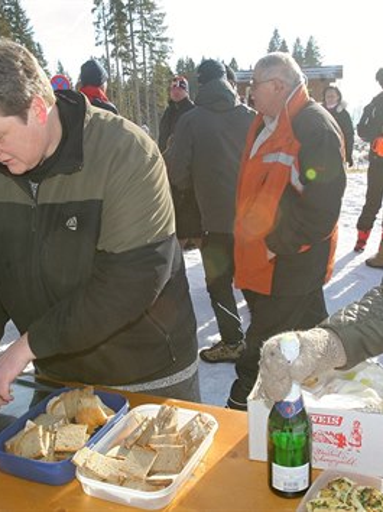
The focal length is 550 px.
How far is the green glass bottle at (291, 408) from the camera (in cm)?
132.7
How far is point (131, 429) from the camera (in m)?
1.452
